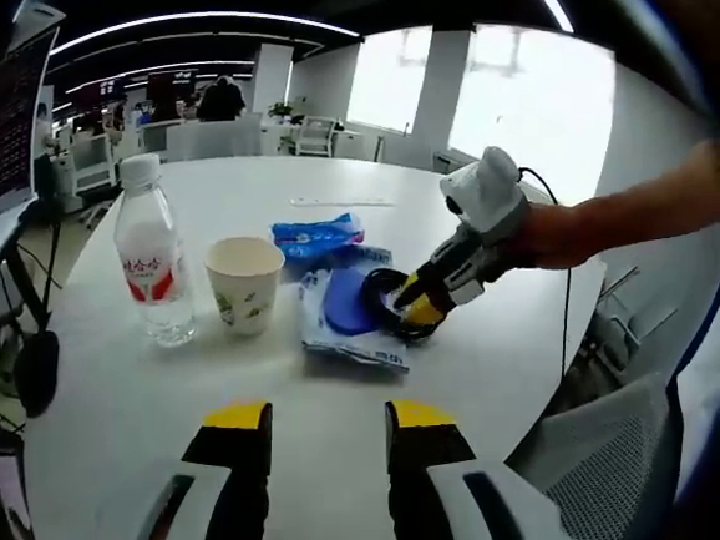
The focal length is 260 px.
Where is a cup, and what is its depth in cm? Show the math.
Position in the image: (242, 265)
Opposite edges: (229, 327), (250, 237)
Size in the image = √((250 - 229)² + (327 - 237)²) = 92 px
True size ≈ 9.0 cm
Depth = focal length · true size / size in the image = 260 · 9.0 / 92 = 25.4 cm
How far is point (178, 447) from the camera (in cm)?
15.2
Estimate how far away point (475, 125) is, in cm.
216.8
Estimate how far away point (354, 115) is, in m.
3.92
